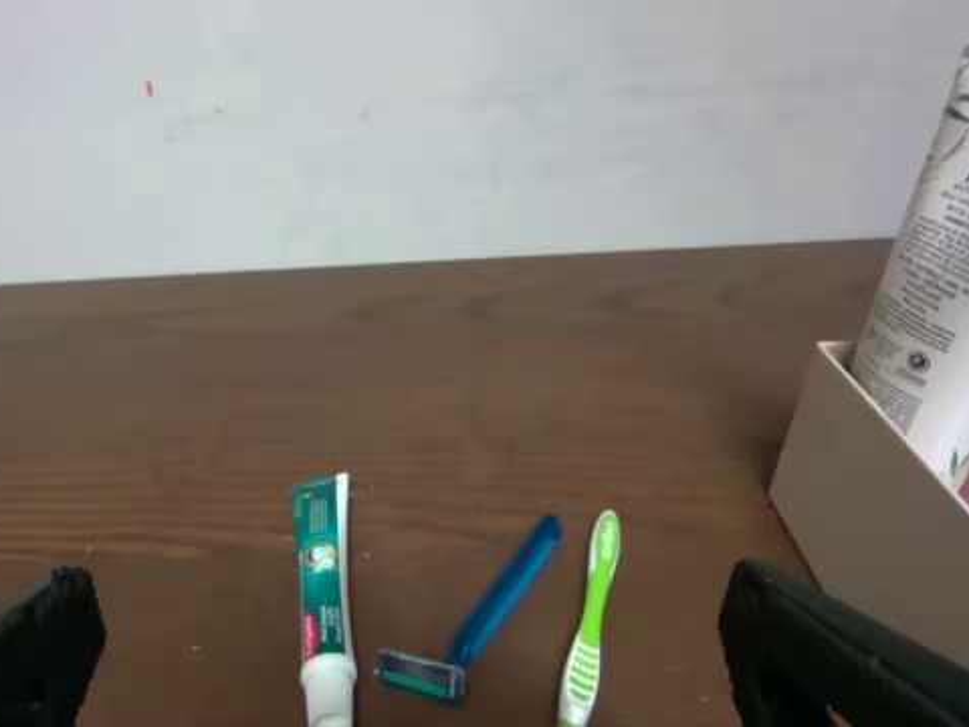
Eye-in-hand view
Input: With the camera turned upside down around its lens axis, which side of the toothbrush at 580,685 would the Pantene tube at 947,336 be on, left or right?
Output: Left.
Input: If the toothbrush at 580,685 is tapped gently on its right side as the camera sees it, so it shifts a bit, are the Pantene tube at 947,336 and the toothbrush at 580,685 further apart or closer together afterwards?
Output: Further apart.
